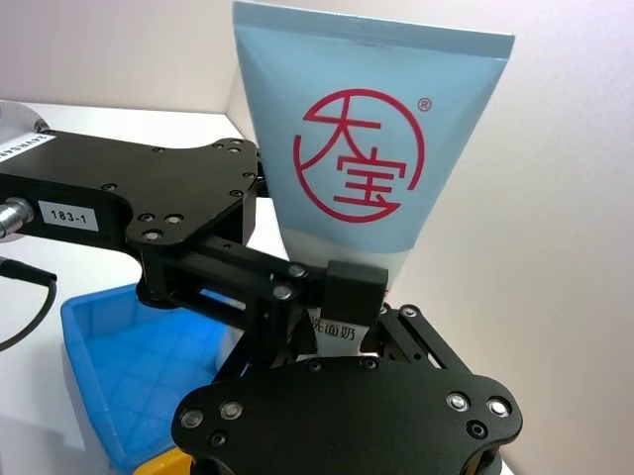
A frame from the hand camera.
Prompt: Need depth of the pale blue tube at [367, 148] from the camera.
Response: ~119 mm.

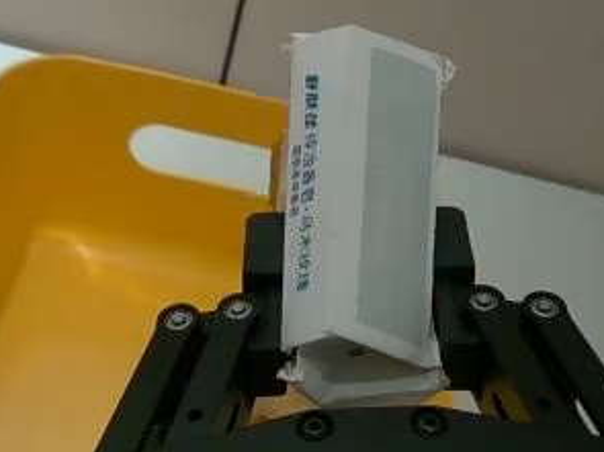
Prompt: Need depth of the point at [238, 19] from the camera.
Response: ~485 mm.

